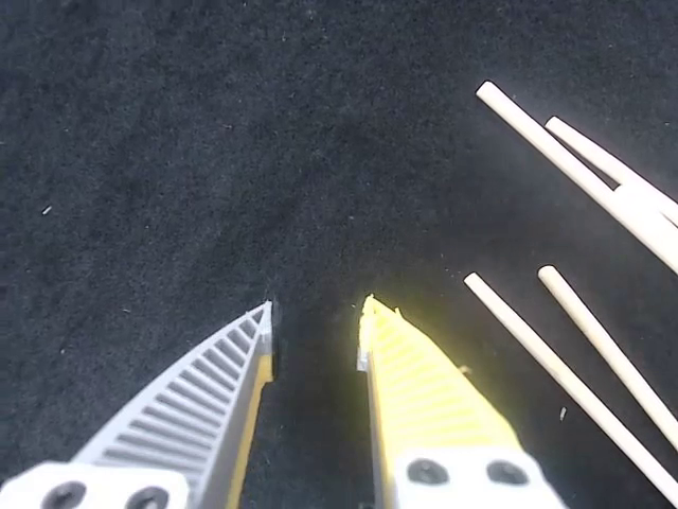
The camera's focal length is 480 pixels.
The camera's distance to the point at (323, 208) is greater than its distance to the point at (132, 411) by 6.9 cm.
